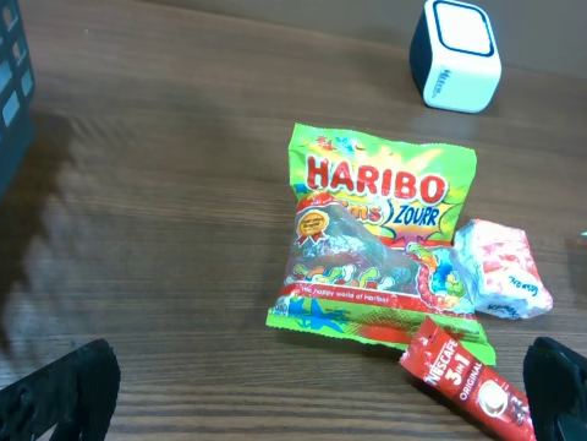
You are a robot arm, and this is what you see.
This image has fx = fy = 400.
Query: Calculate the distance from the surface at <265, 316> to the surface at <497, 305>.
Result: ~0.156 meters.
Query: Calculate the distance from the surface at <295, 386> to the surface at <196, 27>.
Result: ~0.455 meters.
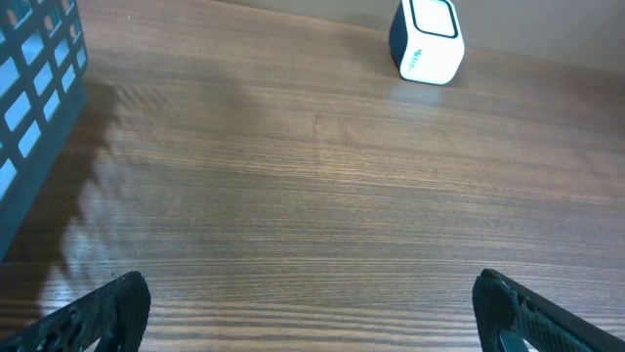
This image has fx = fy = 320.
Query: Calculate the distance from the surface at <514, 152> to the surface at <522, 260>.
Result: ~0.172 meters.
Query: Calculate the distance from the surface at <31, 62> to the surface at <587, 56>.
Result: ~0.902 meters.
